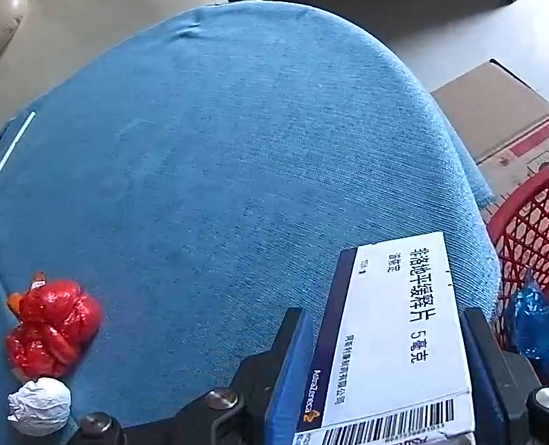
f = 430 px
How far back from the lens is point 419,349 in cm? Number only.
10.2

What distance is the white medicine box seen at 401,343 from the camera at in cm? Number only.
10.5

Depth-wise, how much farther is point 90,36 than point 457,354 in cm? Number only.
61.9

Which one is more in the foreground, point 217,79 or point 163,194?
point 163,194

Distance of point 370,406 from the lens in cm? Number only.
8.9

